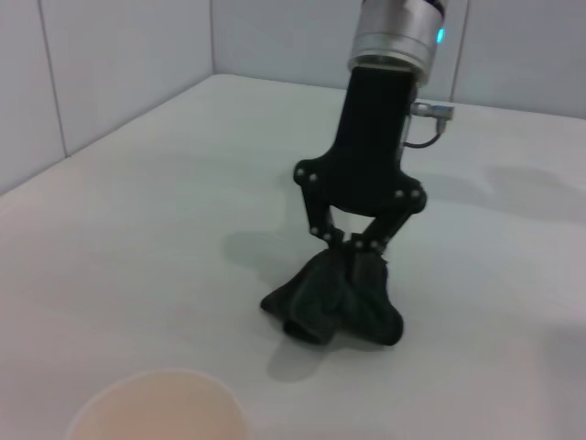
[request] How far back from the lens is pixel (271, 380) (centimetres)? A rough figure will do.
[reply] 36 cm.
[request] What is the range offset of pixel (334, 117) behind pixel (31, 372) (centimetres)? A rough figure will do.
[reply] 43 cm.
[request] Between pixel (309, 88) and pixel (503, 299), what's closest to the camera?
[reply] Pixel (503, 299).
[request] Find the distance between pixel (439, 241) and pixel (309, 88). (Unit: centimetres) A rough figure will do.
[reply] 46 cm.
